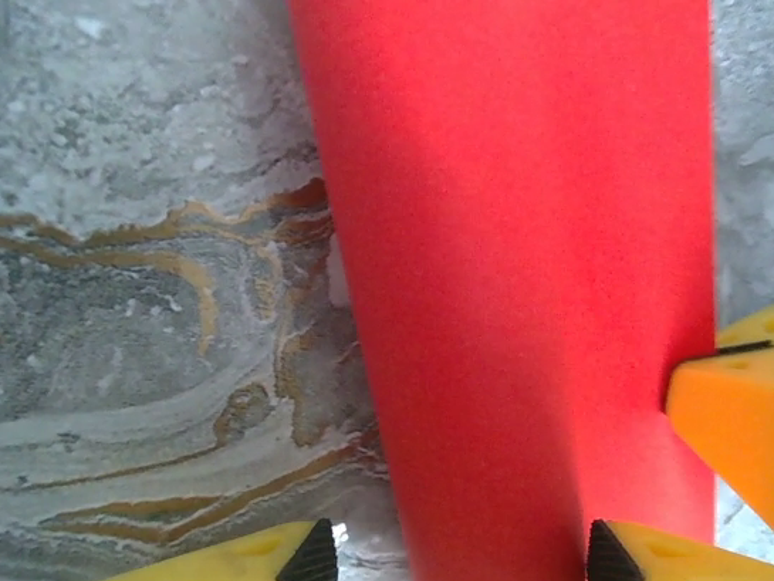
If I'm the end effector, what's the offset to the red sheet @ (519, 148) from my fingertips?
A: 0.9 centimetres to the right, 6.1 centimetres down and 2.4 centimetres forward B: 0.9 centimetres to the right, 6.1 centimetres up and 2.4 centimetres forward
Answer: B
